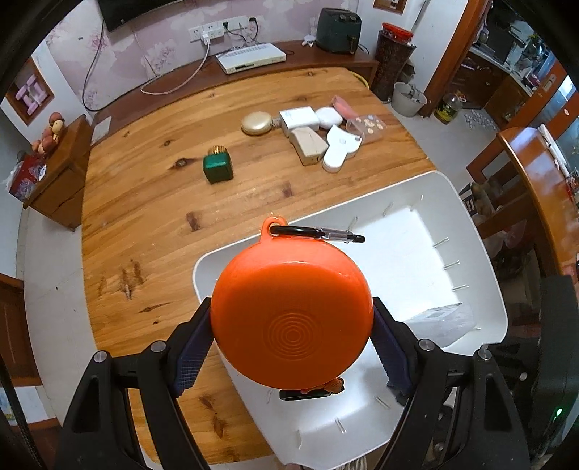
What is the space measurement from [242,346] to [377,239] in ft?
0.800

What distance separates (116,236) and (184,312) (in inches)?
6.67

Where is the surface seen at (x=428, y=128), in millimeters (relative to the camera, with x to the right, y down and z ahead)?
(1021, -837, 1256)

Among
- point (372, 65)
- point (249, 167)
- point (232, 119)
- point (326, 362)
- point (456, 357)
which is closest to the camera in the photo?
point (456, 357)

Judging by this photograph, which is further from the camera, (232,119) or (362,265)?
(232,119)

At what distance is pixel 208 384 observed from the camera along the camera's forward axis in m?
0.217

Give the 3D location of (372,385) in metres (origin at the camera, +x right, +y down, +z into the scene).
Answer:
(0.102, 0.179, 0.222)

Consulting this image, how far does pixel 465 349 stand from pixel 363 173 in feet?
0.984

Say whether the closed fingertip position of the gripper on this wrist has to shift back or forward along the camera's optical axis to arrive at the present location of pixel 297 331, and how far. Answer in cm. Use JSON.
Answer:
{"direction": "back", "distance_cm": 4.5}

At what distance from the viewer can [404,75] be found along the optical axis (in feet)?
3.660

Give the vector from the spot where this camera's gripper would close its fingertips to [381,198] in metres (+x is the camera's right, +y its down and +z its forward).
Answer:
(0.101, -0.083, 0.099)

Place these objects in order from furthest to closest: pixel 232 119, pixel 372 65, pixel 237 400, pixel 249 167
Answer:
1. pixel 372 65
2. pixel 232 119
3. pixel 249 167
4. pixel 237 400

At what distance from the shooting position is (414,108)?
116.1 centimetres

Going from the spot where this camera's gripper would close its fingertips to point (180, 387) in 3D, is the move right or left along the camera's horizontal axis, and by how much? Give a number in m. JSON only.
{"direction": "left", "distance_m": 0.040}

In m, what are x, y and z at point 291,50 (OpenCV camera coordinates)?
(0.005, -1.091, 0.920)

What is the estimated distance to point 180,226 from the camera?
0.910 feet

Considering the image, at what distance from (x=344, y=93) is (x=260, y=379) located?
0.498 m

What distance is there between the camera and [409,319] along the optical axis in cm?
24.7

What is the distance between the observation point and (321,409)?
0.211 m

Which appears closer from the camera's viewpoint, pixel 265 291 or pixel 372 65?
pixel 265 291

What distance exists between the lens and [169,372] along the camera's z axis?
0.198ft

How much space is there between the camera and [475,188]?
859 millimetres

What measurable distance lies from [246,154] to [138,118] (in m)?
0.878

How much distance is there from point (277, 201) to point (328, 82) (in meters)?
0.332

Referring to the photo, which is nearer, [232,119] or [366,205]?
[366,205]

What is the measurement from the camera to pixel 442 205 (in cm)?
24.4

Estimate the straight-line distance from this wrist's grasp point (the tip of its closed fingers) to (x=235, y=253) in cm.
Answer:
8.8
